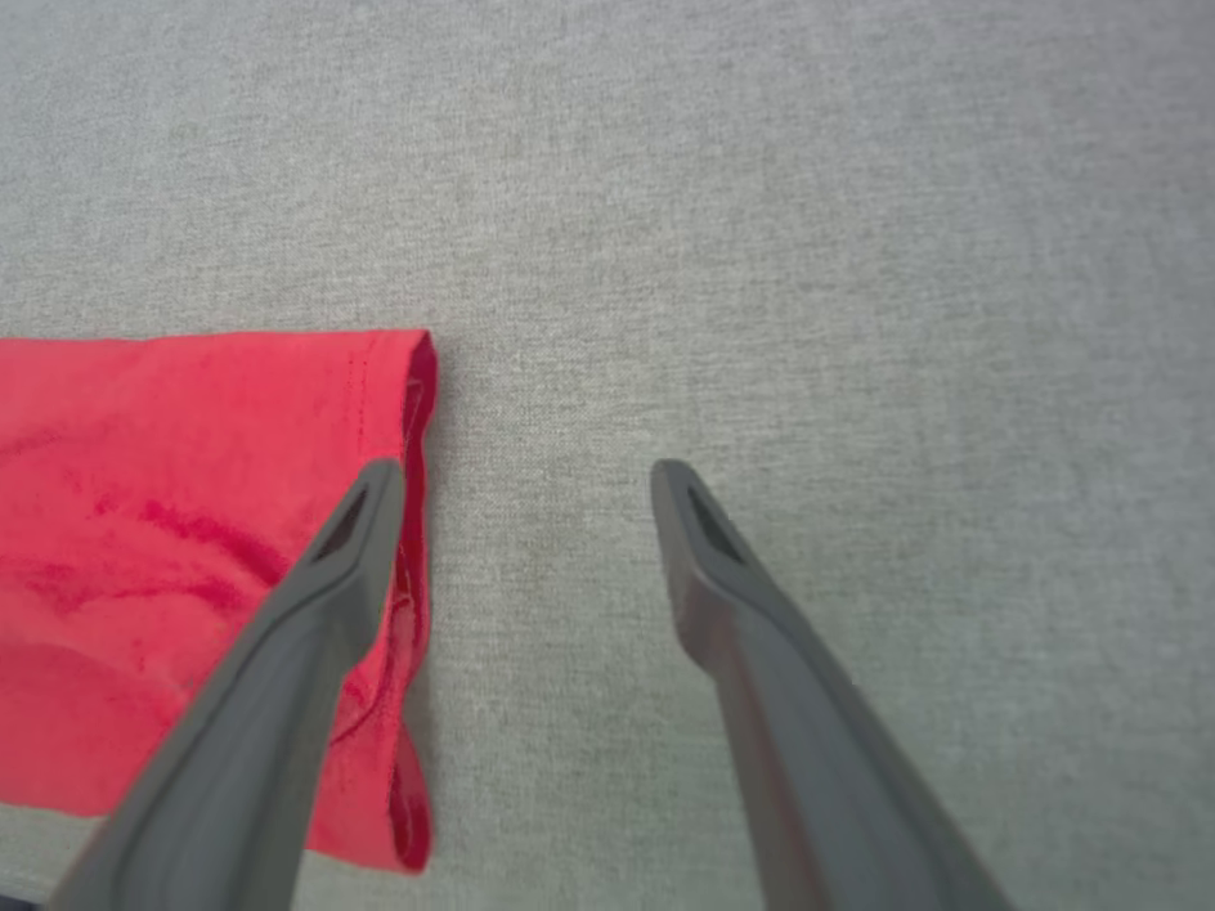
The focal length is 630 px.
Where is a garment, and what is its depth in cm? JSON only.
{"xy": [22, 499], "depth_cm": 18.4}
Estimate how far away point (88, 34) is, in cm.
25.2
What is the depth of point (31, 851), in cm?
19.4
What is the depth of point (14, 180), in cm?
23.3
